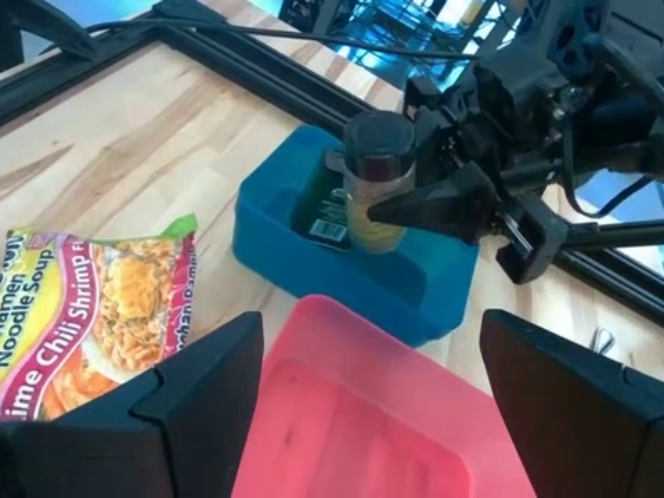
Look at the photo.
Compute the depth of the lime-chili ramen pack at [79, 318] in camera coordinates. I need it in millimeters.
239 mm.
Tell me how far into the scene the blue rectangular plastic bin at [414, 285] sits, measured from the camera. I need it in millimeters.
418 mm.
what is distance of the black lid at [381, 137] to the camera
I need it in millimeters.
280 mm.
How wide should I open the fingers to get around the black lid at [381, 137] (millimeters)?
43 mm.
